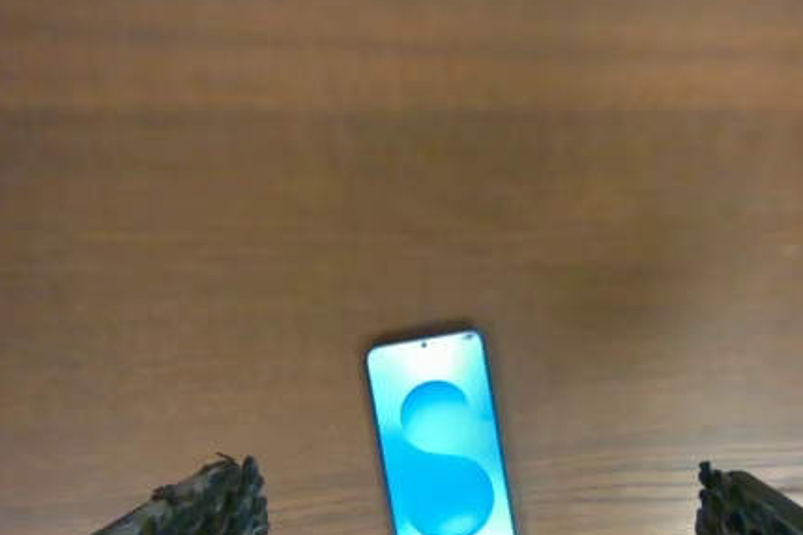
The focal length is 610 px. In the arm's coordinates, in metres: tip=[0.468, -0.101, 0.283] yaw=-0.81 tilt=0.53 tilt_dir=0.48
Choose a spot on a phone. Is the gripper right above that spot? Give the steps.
Phone: pixel (427, 369)
Going straight down, the gripper lands at: (415, 359)
Error right in the picture ≈ 0.008 m
Error up in the picture ≈ -0.006 m
Picture right, in the arm's axes = (cos(yaw), sin(yaw)) = (cos(-0.81), sin(-0.81)) = (0.689, -0.724)
Picture up, in the arm's axes = (-sin(yaw), cos(yaw)) = (0.724, 0.689)
Move = error right × picture right + error up × picture up = 0.008 × (0.689, -0.724) + (-0.006) × (0.724, 0.689) = (0.001, -0.010) m
New position = tip + move = (0.468, -0.101) + (0.001, -0.010) = (0.469, -0.111) m
Length of the move = √(0.001² + (-0.010)²) = 0.010 m
Lined up (within 0.02 m)? 0.010 < 0.02, so yes
